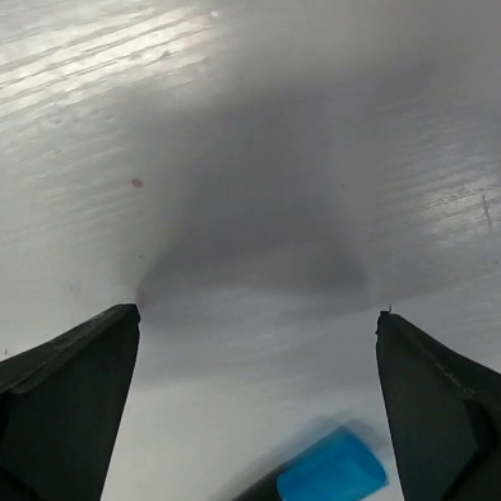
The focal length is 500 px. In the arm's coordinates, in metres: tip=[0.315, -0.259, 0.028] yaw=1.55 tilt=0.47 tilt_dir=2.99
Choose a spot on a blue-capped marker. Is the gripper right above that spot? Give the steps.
Blue-capped marker: at (338, 471)
Where the gripper would land: (253, 304)
Gap right in the image ≈ 0.029 m
Gap up in the image ≈ -0.063 m
Image right, in the arm's axes = (cos(yaw), sin(yaw)) = (cos(1.55), sin(1.55)) = (0.021, 1.000)
Image up, in the arm's axes = (-sin(yaw), cos(yaw)) = (-1.000, 0.021)
Move = gap right × image right + gap up × image up = 0.029 × (0.021, 1.000) + (-0.063) × (-1.000, 0.021) = (0.064, 0.028) m
Goal = tip + move = (0.315, -0.259) + (0.064, 0.028) = (0.379, -0.231) m
Distance to move = √(0.064² + 0.028²) = 0.070 m
Lined up (within 0.02 m)? 0.070 ≥ 0.02, so no
